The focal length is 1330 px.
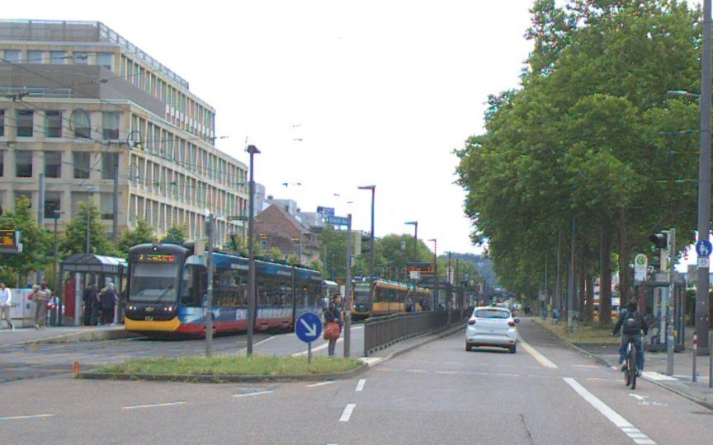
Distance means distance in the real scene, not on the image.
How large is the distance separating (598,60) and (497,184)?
7.77 meters

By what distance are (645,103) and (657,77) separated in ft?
15.8

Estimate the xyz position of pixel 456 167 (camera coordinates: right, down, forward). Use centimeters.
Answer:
(547, -288, 7311)

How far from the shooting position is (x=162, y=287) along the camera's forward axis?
50347 millimetres

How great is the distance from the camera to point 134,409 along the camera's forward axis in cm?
1924

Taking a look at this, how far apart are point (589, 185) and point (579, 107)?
13.4 ft

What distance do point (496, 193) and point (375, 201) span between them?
25.5 meters

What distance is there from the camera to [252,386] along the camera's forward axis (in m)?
24.7

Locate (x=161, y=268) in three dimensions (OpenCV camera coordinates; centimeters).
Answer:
(-712, 162, 5003)

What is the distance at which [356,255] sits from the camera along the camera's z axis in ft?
109

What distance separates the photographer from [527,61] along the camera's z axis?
73.8m

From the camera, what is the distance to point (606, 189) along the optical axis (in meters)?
58.1

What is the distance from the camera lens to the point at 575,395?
80.5 ft

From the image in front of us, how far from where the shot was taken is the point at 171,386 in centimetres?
2428

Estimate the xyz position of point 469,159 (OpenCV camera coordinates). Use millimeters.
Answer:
(5730, -3030, 67408)

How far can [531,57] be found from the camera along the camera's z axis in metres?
74.1

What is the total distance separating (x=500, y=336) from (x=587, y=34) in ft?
93.4
